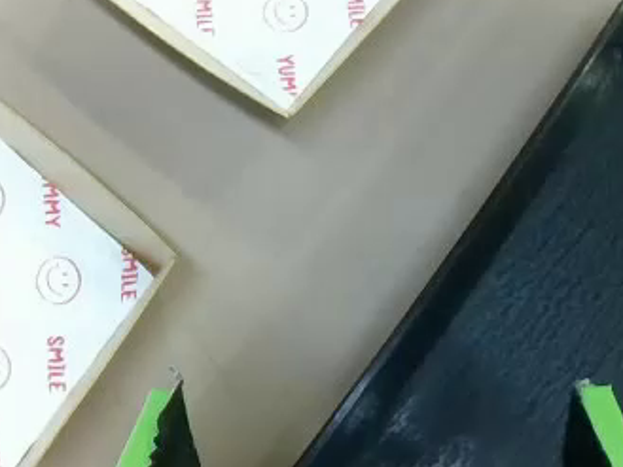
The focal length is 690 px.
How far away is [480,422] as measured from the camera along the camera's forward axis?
0.24m

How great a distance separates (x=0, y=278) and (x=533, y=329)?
0.649ft

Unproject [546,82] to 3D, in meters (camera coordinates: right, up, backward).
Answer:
(0.095, 0.062, -0.263)

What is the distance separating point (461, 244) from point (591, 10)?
128 millimetres

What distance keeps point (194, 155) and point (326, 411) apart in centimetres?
10.6

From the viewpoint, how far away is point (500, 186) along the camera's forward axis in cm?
23.4

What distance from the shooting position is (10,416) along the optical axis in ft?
0.74

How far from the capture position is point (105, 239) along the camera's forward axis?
23.7cm

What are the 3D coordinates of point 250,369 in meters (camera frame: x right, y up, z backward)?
(-0.022, -0.049, -0.245)

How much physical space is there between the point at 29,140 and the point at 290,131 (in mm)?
98

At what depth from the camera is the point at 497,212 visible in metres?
0.24

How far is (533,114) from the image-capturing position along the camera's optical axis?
0.26 m

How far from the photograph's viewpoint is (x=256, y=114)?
257 millimetres

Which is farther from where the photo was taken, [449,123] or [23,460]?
[449,123]

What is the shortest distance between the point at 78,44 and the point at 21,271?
0.301 ft

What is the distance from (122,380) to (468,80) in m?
0.17

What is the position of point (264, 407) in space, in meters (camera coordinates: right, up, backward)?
(-0.018, -0.063, -0.243)

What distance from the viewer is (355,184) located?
0.834 ft

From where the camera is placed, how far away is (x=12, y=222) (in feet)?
0.77
